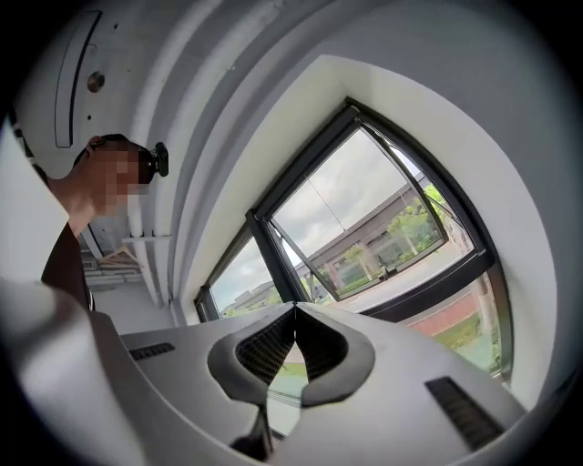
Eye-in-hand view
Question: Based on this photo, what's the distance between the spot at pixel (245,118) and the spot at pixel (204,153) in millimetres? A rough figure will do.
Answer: 297

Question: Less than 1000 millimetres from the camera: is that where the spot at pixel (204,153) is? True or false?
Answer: True

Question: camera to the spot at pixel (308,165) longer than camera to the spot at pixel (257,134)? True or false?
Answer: True

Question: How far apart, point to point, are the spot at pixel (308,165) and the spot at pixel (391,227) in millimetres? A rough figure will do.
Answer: 567

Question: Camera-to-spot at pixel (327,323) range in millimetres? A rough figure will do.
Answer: 69

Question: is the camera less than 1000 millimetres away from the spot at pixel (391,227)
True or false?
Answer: True

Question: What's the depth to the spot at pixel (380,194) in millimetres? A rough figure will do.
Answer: 643

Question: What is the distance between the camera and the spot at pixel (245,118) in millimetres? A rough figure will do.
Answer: 576

